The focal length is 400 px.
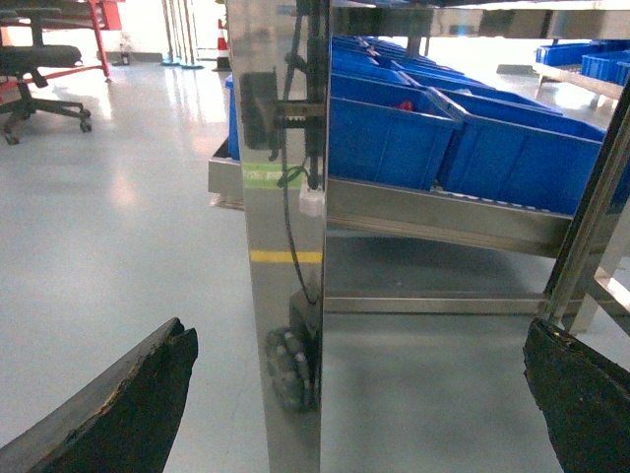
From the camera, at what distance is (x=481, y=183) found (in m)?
0.875

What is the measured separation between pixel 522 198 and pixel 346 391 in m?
0.582

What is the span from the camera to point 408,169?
2.792 feet

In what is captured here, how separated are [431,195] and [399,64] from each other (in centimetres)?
119.6

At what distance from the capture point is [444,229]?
877mm

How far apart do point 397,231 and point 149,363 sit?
838mm

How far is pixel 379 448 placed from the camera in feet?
2.213

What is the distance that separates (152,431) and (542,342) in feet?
0.292

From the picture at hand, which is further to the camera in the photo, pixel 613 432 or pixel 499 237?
pixel 499 237

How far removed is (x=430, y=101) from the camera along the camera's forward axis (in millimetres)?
981

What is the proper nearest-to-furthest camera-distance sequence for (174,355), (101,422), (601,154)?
(101,422) → (174,355) → (601,154)

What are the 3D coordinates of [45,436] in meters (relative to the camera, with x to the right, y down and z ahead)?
(-0.043, 0.030, 0.063)

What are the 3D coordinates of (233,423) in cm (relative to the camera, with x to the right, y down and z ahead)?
(-15.5, 31.5, 70.4)

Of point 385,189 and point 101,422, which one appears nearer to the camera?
point 101,422

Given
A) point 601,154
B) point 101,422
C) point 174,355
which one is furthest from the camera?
point 601,154

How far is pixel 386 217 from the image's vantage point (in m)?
0.863

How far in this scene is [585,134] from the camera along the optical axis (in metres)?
1.049

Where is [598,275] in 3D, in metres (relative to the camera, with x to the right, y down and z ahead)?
(0.548, 0.058, 0.778)

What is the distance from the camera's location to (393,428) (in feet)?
2.327

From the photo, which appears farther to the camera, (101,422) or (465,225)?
(465,225)

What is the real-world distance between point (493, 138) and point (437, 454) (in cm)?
61.7

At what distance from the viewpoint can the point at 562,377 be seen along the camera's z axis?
8.6 cm
